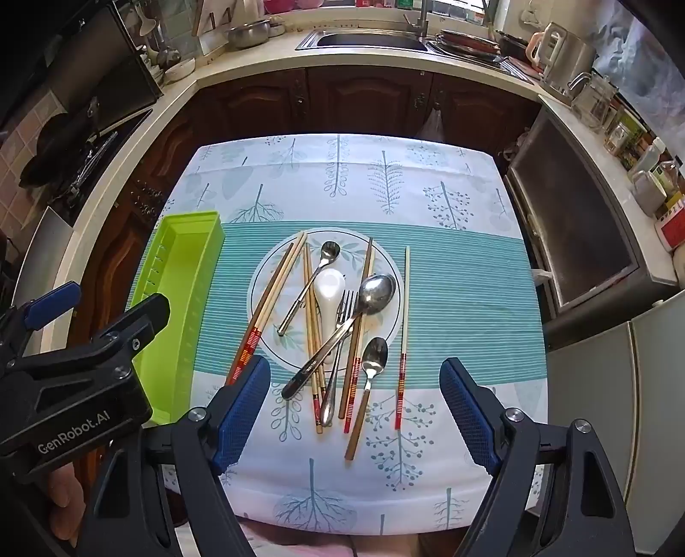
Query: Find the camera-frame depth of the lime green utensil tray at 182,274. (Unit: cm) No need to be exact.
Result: 34 cm
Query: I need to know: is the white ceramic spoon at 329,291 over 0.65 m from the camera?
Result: no
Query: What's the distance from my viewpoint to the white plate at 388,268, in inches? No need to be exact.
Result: 14 in
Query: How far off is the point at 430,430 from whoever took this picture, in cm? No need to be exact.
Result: 27 cm
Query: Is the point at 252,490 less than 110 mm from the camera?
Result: no
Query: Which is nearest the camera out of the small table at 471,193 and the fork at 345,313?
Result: the fork
